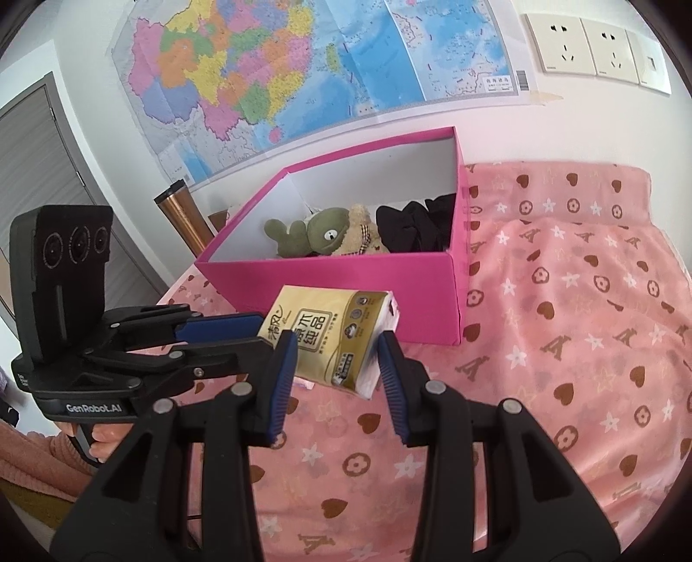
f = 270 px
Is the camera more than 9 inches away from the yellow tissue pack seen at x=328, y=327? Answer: no
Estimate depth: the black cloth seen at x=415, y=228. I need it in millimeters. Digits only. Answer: 232
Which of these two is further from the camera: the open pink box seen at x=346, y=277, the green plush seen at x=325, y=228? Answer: green plush
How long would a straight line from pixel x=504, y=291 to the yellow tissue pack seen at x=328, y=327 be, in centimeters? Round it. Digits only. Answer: 18
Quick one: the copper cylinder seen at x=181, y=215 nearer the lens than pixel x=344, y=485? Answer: no
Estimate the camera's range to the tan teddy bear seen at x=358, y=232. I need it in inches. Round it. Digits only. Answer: 11
